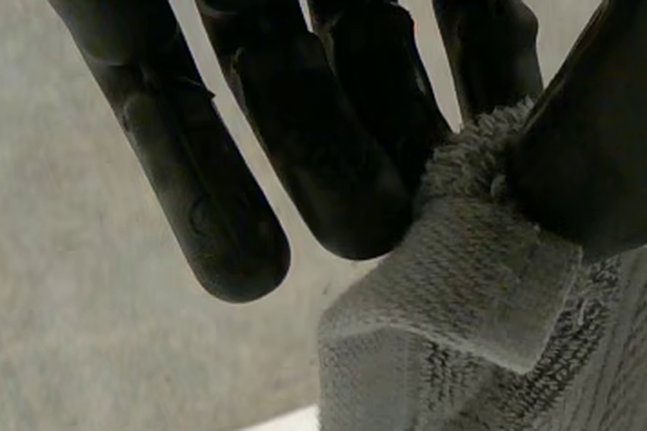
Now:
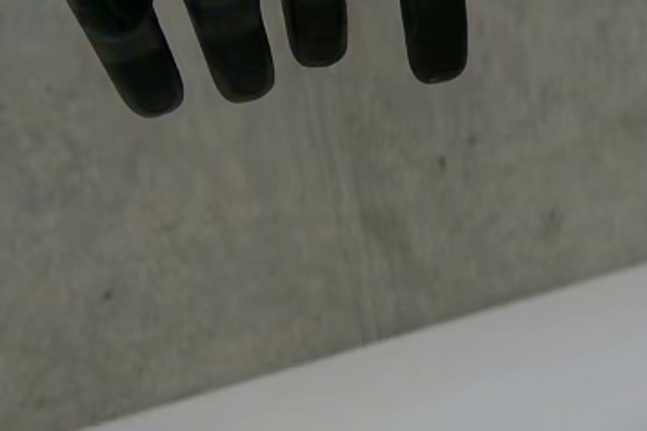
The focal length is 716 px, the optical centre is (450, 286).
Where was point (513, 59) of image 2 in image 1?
out of view
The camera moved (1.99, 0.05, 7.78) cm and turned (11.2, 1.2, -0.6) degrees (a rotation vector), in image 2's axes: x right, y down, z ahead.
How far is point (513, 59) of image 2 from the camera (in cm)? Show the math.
In image 1: out of view, so can't triangulate
Depth ≈ 64.2 cm
